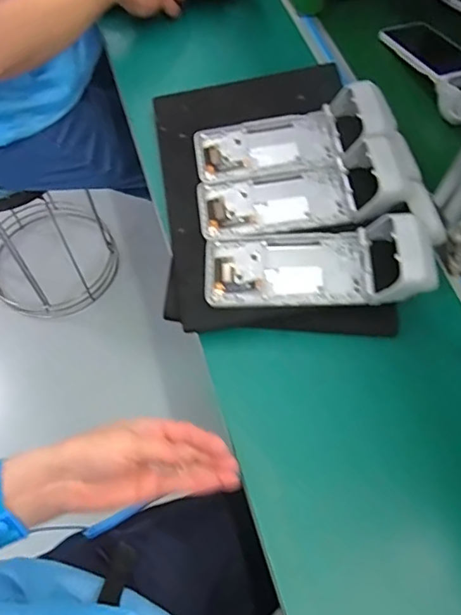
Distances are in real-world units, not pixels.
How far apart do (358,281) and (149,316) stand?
110.2cm

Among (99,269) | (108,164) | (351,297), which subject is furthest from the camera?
(99,269)

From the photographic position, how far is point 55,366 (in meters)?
1.577

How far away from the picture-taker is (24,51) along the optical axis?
58.2 centimetres

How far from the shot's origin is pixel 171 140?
0.605 m

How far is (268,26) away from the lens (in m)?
0.733

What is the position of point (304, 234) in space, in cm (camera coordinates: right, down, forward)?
(8.0, -7.9, 52.5)

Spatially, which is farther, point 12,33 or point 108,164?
point 108,164

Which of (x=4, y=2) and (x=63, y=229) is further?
(x=63, y=229)

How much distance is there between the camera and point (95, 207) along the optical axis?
1.300 m

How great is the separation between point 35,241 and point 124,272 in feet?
0.860

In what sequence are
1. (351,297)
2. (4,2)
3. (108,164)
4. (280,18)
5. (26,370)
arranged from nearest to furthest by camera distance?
(351,297) → (4,2) → (280,18) → (108,164) → (26,370)

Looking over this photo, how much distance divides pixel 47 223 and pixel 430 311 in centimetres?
115.4

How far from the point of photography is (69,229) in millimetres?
1361

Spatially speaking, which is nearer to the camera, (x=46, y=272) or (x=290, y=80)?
(x=290, y=80)

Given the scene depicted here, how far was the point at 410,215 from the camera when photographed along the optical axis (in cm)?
48.0

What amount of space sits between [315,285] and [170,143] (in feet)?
0.865

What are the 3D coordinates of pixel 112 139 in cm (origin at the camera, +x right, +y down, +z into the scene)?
(-20.6, -29.3, 85.4)

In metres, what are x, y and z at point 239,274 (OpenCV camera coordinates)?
(0.010, -0.034, 0.511)

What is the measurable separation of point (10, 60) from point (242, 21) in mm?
341

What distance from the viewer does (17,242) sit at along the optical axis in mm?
1400

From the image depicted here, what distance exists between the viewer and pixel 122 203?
1.347 metres

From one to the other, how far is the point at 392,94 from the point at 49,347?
126.4 centimetres
